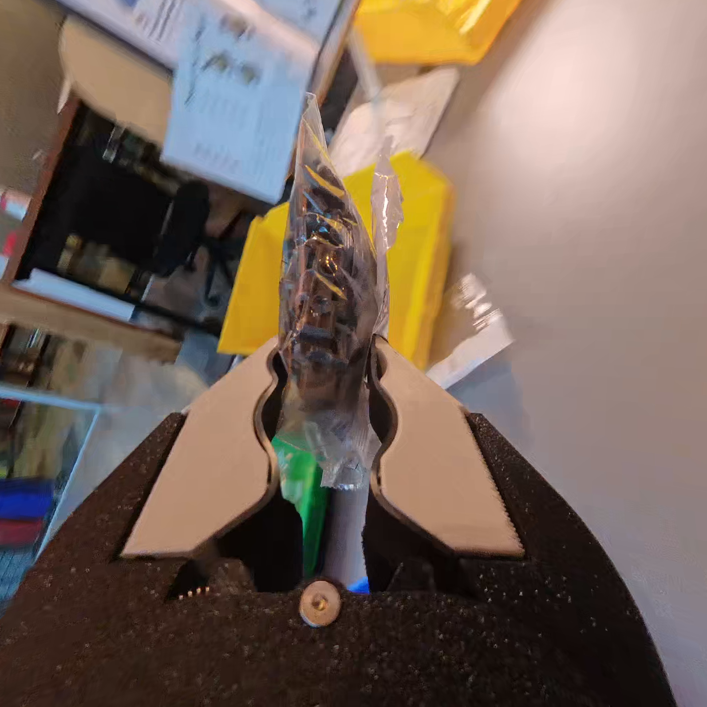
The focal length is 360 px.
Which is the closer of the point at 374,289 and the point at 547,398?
the point at 374,289

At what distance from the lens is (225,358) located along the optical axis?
6.851 feet

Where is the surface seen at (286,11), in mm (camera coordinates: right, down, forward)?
(-70, -344, 385)

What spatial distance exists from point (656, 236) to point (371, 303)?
11.87 inches

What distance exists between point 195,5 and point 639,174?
0.425m

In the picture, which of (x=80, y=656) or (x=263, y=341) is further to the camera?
(x=263, y=341)

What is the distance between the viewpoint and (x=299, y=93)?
37.5 cm

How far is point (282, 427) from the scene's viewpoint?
0.127 meters

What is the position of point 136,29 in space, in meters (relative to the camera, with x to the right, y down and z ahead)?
(-0.212, -0.310, 0.356)

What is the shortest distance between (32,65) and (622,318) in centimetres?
417.5

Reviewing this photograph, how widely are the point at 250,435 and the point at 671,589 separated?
30.4cm

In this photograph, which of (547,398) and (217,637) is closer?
(217,637)

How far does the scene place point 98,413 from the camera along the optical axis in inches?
136.71

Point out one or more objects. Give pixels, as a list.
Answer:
- yellow bin (416, 274)

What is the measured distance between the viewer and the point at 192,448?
80 millimetres

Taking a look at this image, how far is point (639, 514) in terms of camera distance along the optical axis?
255 mm

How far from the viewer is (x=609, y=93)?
367mm

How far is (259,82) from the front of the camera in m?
0.371
